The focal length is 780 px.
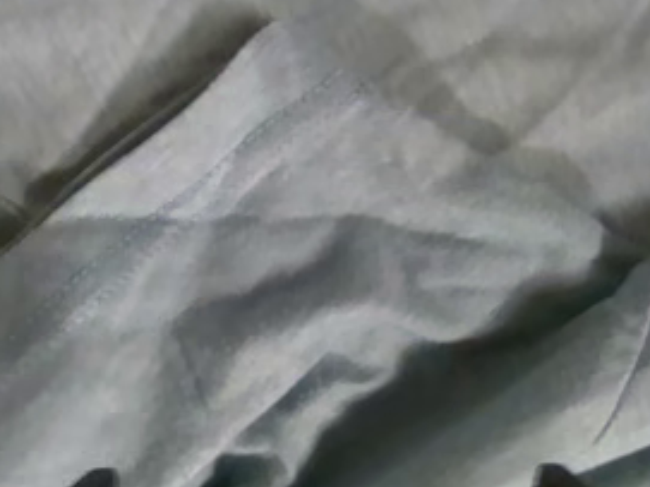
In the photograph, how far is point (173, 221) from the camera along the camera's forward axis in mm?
178

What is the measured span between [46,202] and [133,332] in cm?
3.5

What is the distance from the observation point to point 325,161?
0.179 metres

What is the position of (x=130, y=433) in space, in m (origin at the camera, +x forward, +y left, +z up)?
(0.169, 0.042, -0.041)

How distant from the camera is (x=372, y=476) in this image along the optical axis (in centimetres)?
17.9

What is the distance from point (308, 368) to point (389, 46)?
0.247 ft

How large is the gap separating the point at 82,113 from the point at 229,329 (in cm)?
5.8

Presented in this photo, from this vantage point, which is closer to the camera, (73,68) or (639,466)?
(73,68)

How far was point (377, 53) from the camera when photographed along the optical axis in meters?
0.176

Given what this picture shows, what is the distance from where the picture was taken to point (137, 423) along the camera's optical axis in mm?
169

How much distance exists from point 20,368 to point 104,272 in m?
0.028

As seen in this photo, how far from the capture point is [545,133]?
0.183 m

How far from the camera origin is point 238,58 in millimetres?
172

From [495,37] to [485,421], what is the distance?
8.8 centimetres

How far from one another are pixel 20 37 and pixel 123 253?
52mm

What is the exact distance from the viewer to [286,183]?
17.9cm

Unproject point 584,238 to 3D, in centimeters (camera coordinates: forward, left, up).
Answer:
(18.8, -6.3, 0.1)

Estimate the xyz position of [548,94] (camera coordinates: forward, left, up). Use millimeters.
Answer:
(181, -52, 35)

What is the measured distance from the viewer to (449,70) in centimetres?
17.8
